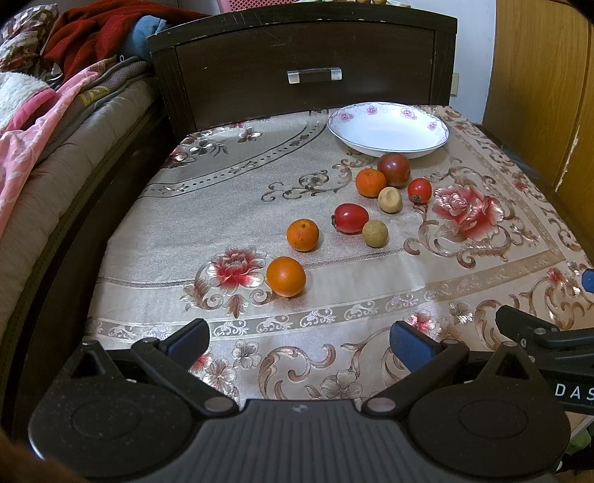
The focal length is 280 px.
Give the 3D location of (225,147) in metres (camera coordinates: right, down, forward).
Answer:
(-0.122, -0.182, 0.421)

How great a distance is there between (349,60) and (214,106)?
25.4 cm

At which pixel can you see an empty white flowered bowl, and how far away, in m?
(387,128), 0.404 m

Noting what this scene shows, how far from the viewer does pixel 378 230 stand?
25.3cm

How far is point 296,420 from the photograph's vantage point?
0.181ft

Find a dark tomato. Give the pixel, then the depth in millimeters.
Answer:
(394, 169), 297 millimeters

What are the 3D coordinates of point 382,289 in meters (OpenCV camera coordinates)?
(0.073, 0.028, 0.233)

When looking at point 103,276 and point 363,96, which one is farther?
point 363,96

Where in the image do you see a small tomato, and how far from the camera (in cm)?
(419,191), 28.2 cm

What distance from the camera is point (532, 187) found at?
291 mm

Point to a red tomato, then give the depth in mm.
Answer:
[350, 219], 264 mm

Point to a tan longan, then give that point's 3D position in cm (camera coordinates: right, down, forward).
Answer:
[374,233], at (7.1, -2.3, 25.3)

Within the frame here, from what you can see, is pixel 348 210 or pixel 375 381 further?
pixel 348 210

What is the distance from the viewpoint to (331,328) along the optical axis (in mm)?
215

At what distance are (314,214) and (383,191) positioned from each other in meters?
0.080

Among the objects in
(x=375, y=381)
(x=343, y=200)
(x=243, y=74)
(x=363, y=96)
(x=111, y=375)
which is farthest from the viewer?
(x=363, y=96)

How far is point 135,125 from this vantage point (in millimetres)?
366

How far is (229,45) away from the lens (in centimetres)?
34.5

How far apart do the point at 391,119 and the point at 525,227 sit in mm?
284

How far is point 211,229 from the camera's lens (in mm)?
298

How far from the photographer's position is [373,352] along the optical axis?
19.8cm

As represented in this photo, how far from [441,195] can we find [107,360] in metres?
0.348

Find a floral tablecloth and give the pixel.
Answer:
(230, 207)
